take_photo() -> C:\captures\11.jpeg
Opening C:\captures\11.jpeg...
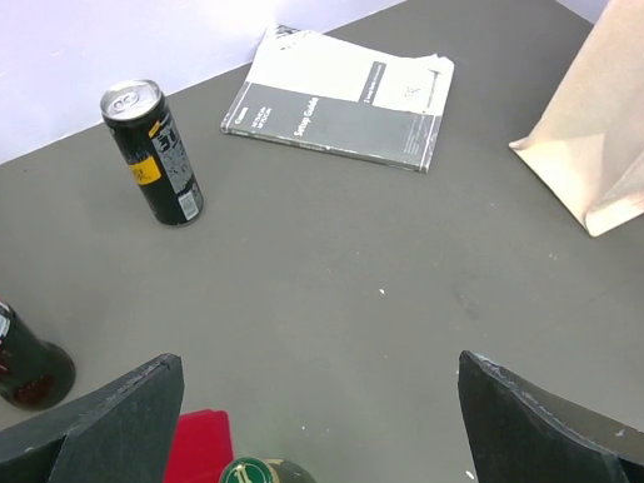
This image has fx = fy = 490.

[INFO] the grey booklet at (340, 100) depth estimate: 61.2 centimeters
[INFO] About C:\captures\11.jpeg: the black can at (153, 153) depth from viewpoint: 44.2 centimeters
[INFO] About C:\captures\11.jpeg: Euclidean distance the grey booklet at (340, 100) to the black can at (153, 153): 27.3 centimeters
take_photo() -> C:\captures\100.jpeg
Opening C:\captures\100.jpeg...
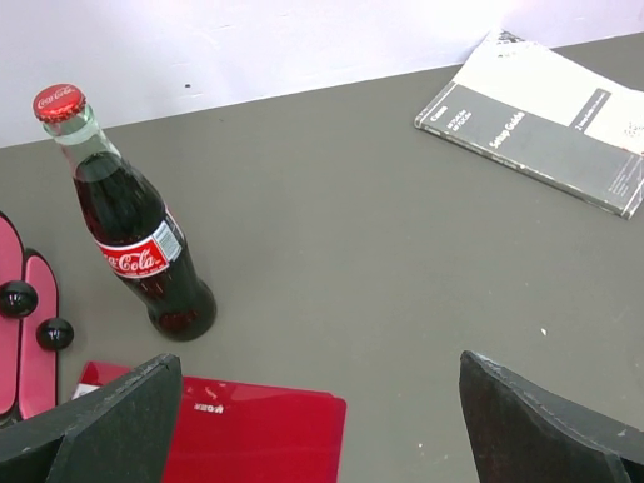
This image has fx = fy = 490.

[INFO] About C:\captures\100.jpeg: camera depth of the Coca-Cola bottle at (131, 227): 32.9 centimeters
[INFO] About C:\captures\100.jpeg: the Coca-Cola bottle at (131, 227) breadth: 5.2 centimeters
